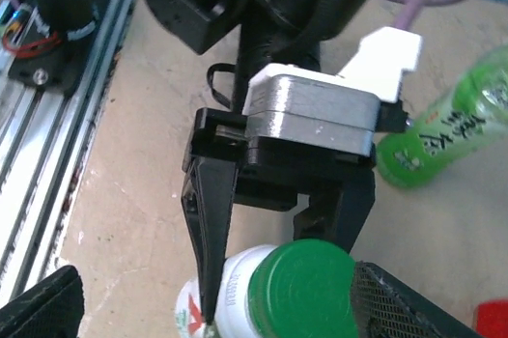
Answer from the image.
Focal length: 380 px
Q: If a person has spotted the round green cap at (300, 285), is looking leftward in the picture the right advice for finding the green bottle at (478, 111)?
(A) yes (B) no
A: (B)
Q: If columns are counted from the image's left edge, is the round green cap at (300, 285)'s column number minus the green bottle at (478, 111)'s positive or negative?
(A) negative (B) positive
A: (A)
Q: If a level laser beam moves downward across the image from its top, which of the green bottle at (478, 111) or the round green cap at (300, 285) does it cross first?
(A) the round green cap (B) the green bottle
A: (B)
